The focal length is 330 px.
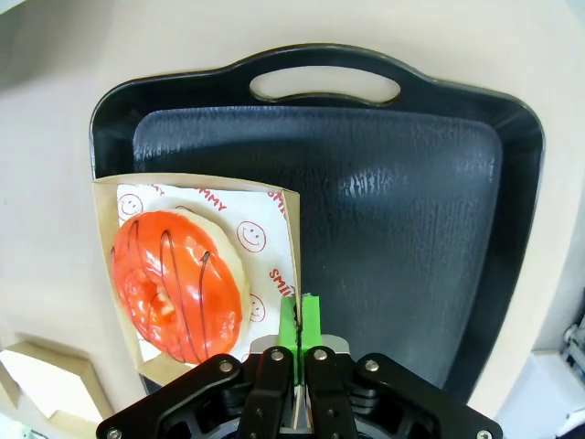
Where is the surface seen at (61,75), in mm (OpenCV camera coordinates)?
(-171, -112, 183)

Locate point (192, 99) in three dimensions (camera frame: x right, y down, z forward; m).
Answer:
(-0.060, -0.076, 0.180)

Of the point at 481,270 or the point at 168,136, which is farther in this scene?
the point at 481,270

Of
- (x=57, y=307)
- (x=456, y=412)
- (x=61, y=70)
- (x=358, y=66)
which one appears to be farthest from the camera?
(x=57, y=307)

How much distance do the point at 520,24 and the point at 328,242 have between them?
0.693 feet

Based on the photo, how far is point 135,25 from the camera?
17.3 centimetres

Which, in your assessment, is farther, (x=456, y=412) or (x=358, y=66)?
(x=358, y=66)

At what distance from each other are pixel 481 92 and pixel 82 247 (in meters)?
0.302

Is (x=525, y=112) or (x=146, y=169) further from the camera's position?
(x=146, y=169)

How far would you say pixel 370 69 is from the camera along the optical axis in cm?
15.6

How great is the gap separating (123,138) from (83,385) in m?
0.251

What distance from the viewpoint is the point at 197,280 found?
142mm

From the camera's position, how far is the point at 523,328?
24.8 centimetres

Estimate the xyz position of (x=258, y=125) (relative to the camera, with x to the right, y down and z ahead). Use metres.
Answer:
(-0.021, -0.061, 0.192)

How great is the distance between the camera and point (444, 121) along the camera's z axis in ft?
0.613

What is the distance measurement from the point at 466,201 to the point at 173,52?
21.6 centimetres

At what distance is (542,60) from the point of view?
0.167 metres

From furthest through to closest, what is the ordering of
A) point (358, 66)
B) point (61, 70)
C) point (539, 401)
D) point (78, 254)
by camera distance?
point (539, 401) → point (78, 254) → point (61, 70) → point (358, 66)

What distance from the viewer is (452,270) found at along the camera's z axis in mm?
221

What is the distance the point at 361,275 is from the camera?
0.223 metres

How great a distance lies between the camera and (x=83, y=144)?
201mm

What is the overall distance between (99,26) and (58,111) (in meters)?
0.070

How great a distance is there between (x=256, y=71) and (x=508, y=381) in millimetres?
368
